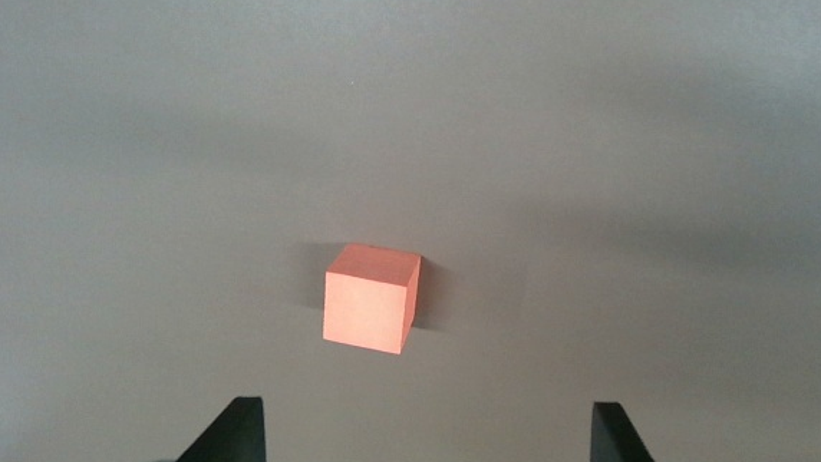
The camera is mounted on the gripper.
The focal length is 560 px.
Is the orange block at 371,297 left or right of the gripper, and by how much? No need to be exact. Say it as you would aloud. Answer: left by six centimetres
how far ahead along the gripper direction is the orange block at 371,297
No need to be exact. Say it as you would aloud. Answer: twenty-five centimetres
